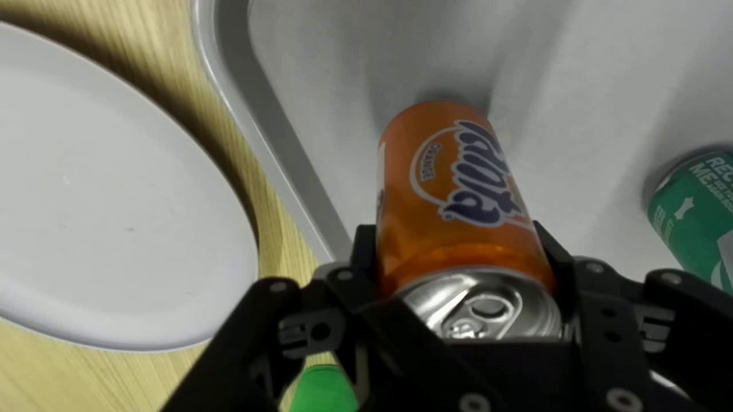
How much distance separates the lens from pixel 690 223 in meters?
0.194

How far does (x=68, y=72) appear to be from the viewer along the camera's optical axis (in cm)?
21.0

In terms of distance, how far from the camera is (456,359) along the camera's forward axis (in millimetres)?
78

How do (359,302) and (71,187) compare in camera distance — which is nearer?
(359,302)

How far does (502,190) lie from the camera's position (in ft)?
0.473

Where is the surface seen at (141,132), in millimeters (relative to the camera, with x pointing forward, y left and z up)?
(232, 127, 38)

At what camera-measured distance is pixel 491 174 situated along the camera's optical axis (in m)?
0.149

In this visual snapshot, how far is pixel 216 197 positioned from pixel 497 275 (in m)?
0.188

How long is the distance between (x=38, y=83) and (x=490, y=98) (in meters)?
0.233

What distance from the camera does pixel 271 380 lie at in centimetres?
10.2

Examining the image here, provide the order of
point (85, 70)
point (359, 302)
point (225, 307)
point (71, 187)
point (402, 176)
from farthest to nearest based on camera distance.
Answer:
point (225, 307), point (71, 187), point (85, 70), point (402, 176), point (359, 302)

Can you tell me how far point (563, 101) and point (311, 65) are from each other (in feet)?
0.403

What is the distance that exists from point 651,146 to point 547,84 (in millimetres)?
67

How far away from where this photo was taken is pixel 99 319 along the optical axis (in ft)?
1.109

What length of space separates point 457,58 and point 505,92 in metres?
0.030

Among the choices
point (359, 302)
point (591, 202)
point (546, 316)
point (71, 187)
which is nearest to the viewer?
point (359, 302)

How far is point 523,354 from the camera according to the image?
89 millimetres

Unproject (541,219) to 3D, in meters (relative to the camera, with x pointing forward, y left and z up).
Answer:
(0.246, -0.101, -0.011)

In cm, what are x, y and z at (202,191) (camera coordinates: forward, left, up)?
(25.4, 10.2, 0.6)

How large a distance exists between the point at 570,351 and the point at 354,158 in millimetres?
160

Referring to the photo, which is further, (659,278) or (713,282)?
(713,282)

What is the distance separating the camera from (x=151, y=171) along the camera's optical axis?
24.8cm

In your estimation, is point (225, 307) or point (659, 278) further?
point (225, 307)
